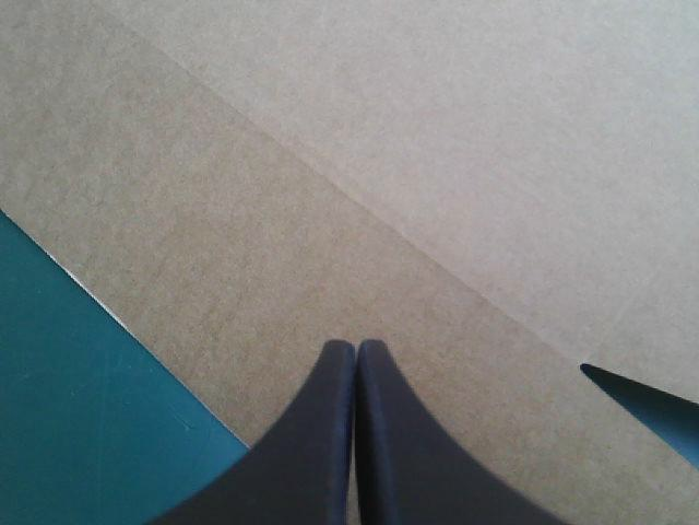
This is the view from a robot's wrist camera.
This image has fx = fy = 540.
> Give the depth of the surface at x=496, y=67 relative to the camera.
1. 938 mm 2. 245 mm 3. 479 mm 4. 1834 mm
2
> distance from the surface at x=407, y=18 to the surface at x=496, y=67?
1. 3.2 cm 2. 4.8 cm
2
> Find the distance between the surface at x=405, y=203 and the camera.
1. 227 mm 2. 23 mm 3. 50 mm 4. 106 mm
1
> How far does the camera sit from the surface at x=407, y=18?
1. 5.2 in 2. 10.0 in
2
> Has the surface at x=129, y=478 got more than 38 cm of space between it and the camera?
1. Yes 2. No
2
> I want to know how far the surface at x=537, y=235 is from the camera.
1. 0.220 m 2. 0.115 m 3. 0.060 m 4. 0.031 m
1
